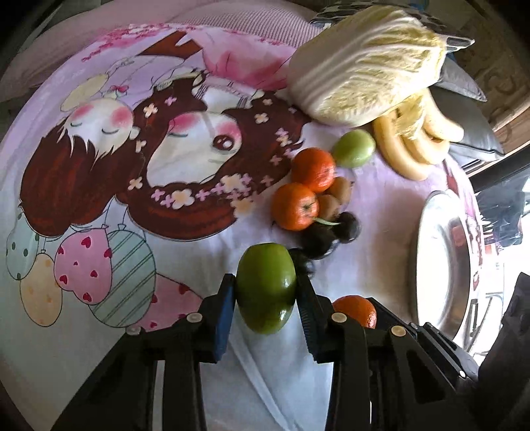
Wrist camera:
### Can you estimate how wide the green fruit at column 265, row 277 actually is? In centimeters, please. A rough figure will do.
3 cm

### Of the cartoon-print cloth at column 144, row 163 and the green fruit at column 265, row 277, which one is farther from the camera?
The cartoon-print cloth

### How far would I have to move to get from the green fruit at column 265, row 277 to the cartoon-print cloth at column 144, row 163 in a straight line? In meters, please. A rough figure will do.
0.13 m

